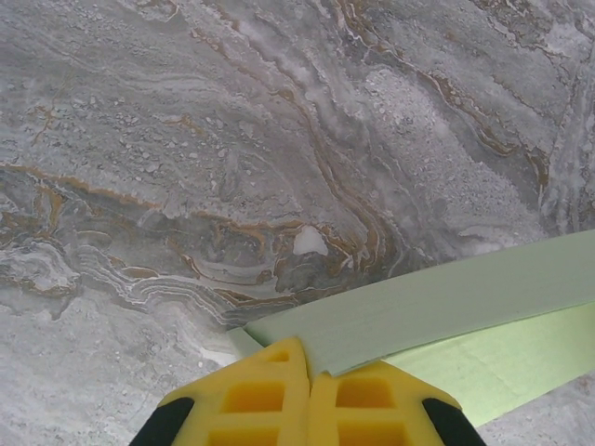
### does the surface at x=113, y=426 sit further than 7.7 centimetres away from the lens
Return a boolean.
True

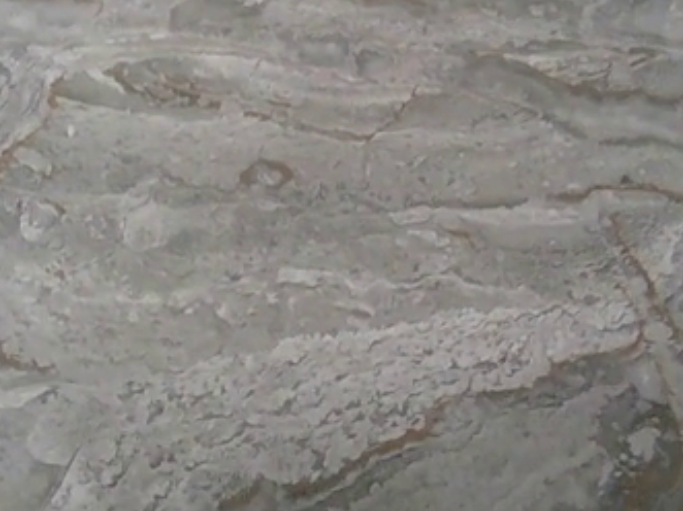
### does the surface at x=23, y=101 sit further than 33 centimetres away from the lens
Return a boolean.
False

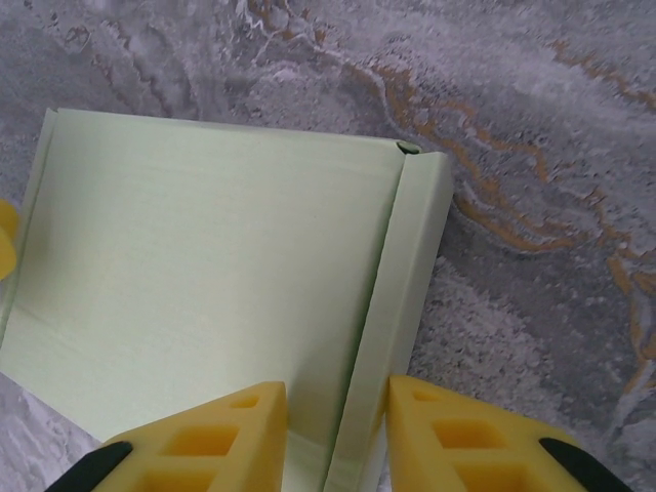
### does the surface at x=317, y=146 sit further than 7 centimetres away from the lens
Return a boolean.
True

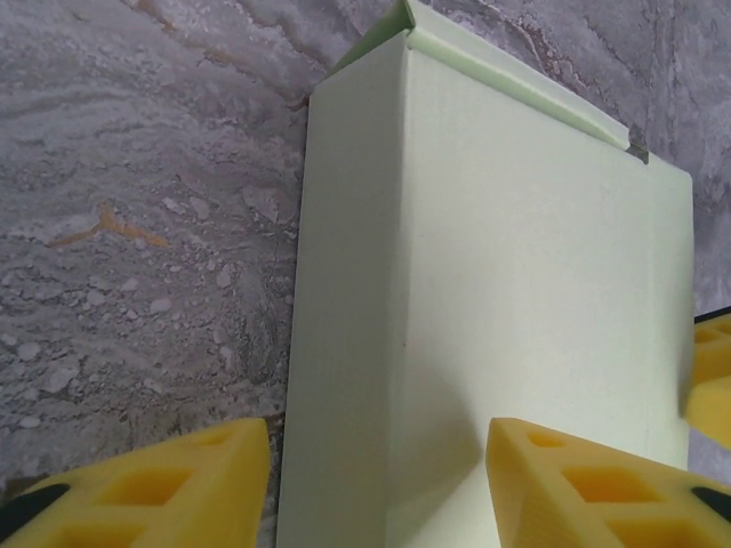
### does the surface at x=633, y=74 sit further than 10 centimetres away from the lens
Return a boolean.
True

